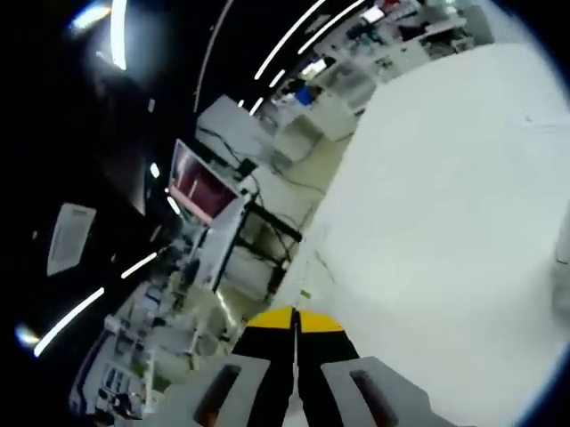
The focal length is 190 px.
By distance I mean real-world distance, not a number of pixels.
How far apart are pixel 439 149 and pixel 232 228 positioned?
1.515 ft

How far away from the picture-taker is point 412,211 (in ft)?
0.745

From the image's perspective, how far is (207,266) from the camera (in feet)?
1.541

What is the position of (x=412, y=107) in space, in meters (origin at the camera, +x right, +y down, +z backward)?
(0.299, -0.298, -0.351)

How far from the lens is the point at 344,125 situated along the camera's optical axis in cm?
222.9

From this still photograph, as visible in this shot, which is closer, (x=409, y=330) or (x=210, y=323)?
(x=409, y=330)

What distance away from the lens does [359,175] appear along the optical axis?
15.12 inches

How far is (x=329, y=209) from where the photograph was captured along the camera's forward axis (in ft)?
1.315

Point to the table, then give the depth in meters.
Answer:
(445,222), 0.175 meters

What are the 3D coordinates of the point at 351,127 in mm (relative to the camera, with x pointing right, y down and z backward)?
(721, -1255, -2196)

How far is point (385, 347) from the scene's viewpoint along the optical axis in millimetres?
153

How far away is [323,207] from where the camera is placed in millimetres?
425

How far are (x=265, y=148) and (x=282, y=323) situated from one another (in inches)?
161.17

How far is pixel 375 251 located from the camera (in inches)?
9.67

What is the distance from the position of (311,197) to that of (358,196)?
187.6 cm

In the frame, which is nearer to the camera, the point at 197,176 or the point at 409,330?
the point at 409,330

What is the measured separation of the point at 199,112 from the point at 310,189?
3125mm

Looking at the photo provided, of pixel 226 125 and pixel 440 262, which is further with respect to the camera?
pixel 226 125
